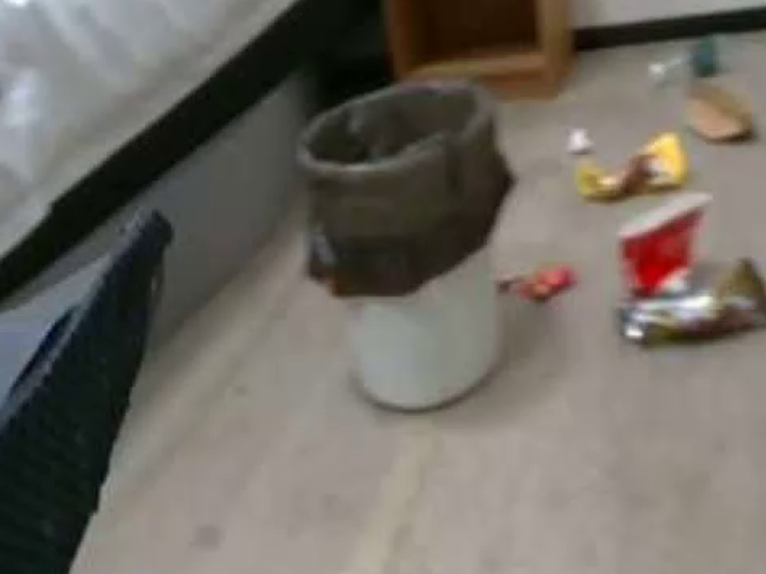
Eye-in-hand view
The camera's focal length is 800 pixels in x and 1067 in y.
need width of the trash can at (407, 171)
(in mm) About 232 mm.
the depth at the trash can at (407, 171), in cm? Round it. About 88 cm.
